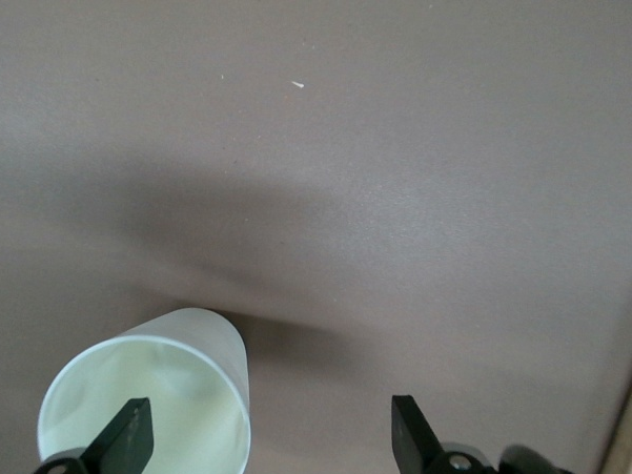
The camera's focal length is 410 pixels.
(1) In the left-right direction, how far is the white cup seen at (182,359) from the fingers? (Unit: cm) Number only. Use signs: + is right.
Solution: -5.2
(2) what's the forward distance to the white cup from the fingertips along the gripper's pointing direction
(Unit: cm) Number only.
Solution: 5.9
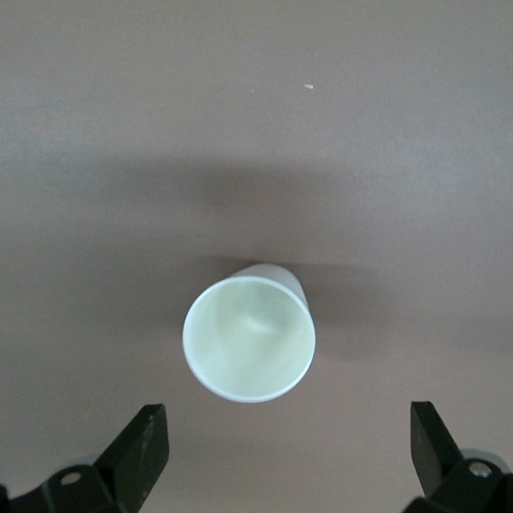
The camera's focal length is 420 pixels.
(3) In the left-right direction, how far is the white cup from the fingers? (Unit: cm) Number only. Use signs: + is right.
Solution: -3.9
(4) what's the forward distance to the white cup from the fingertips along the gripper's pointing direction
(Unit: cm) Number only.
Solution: 14.8
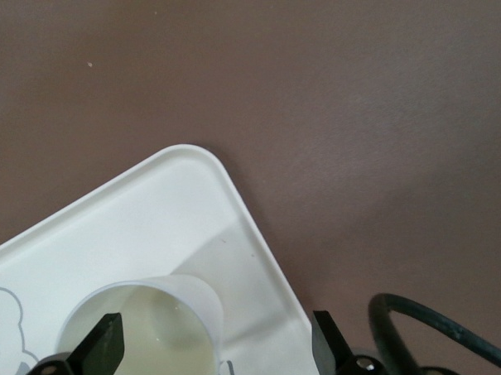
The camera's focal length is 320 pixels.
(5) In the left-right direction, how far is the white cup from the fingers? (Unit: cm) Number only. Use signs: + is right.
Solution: -3.3
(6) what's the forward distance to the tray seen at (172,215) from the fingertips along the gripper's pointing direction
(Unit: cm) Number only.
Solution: 6.8
